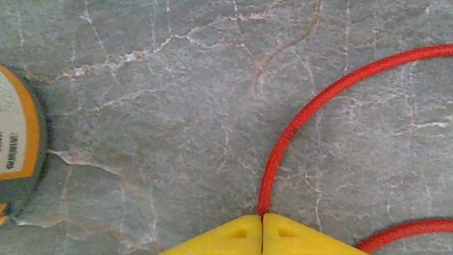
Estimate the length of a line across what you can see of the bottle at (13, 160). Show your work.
True size ~ 4.0 cm
Edge pixels: (13, 72), (13, 214)
Size in the image = 214 - 72 = 142 px
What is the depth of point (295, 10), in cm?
10.2
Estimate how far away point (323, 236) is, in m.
0.078
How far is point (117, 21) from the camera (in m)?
0.104
